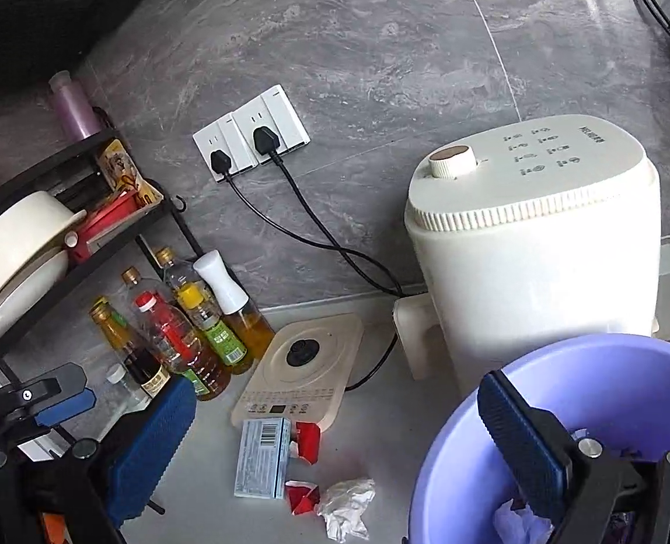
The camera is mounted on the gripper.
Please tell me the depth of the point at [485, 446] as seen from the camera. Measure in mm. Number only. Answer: 197
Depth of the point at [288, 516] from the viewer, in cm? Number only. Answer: 33.7
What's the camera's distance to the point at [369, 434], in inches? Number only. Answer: 15.7
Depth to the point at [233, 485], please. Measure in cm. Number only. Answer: 40.4
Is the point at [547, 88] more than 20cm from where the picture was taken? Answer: Yes.
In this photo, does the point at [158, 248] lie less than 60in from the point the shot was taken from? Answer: Yes.
